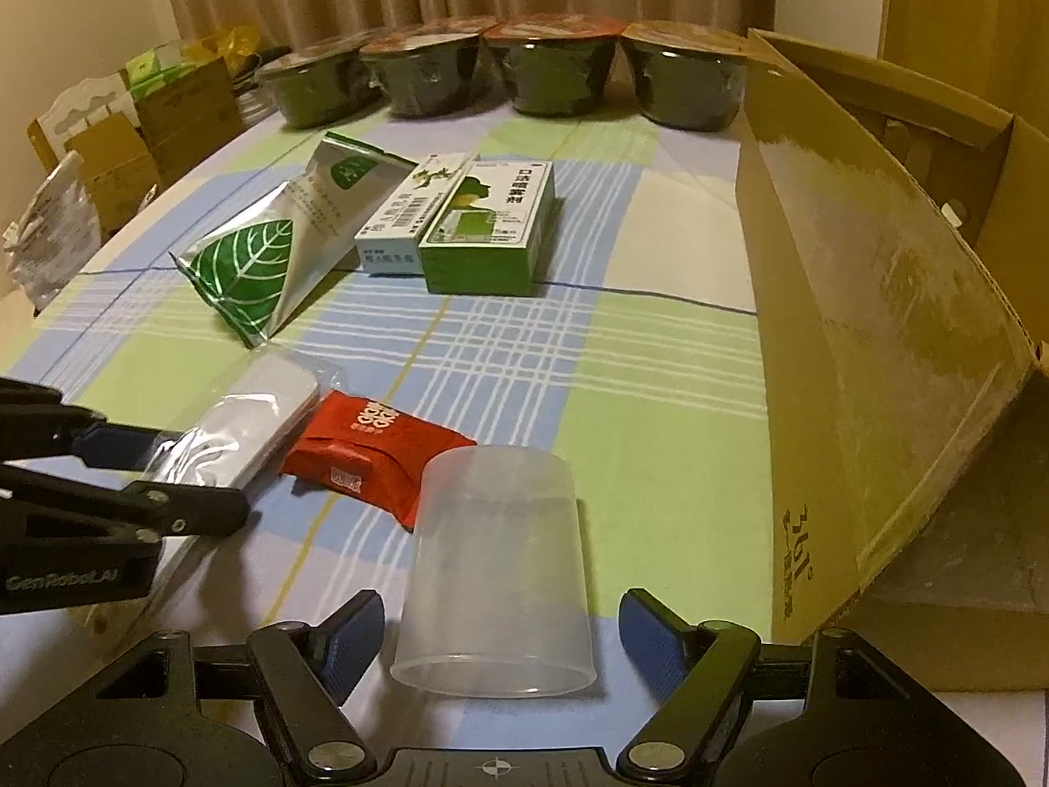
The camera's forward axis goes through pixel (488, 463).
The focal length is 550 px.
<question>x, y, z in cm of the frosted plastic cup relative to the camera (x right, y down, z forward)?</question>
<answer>(0.1, 3.5, 12.2)</answer>
